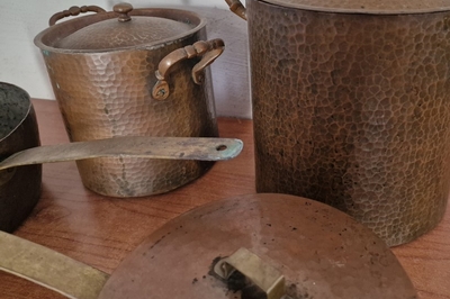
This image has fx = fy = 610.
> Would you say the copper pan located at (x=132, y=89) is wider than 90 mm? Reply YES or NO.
YES
